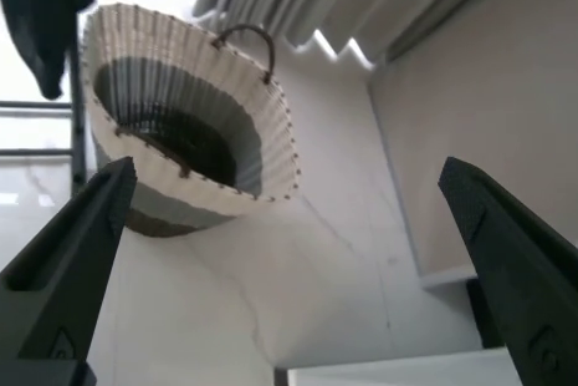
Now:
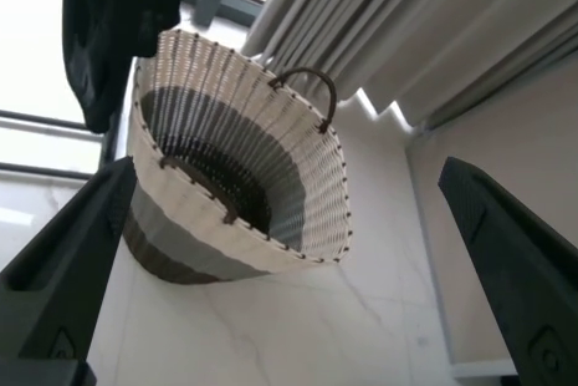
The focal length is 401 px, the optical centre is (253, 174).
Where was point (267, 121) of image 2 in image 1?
[218, 79]
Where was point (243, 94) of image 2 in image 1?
[190, 56]
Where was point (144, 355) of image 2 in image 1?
[139, 302]
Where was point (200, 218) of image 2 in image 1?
[161, 176]
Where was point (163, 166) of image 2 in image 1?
[119, 135]
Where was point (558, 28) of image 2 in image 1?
out of view
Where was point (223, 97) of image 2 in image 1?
[173, 61]
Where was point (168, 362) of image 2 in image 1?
[161, 305]
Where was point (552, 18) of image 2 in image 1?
out of view
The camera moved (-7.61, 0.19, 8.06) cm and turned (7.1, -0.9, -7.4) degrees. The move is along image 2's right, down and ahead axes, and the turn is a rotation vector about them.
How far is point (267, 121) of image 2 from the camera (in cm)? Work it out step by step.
Match in image 1: (218, 79)
Lens distortion: small
Without the rotation = (218, 79) rotated by (-7.1, 0.9, 7.4) degrees = (234, 127)
Parallax in x = 234 − 267 = -33 px
Pixels from centre = 234 − 253 = -19 px
Depth = (focal length × move right − pixels from centre × move ahead) ÷ parallax = (401 × (-7.61) − (-19) × 8.06) ÷ (-33) = (-3051.61 − (-153.14)) ÷ (-33) = -2898.47 ÷ (-33) = 87.8 cm
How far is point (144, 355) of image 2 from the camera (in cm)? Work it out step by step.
Match in image 1: (139, 302)
Lens distortion: small
Without the rotation = (139, 302) rotated by (-7.1, 0.9, 7.4) degrees = (121, 342)
Parallax in x = 121 − 144 = -23 px
Pixels from centre = 121 − 253 = -132 px
Depth = (focal length × move right − pixels from centre × move ahead) ÷ parallax = (401 × (-7.61) − (-132) × 8.06) ÷ (-23) = (-3051.61 − (-1063.92)) ÷ (-23) = -1987.69 ÷ (-23) = 86.4 cm
